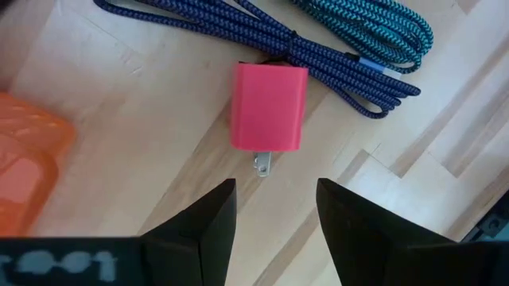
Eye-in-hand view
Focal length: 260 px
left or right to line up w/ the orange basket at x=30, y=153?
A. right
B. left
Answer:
B
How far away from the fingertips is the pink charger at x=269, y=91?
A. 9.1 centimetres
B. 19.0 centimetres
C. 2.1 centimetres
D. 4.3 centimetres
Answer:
D
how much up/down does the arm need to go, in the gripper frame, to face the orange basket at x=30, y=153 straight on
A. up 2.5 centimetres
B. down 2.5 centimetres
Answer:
A
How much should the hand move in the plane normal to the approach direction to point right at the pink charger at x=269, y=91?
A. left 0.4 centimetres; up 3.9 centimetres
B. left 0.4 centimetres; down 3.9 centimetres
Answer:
A
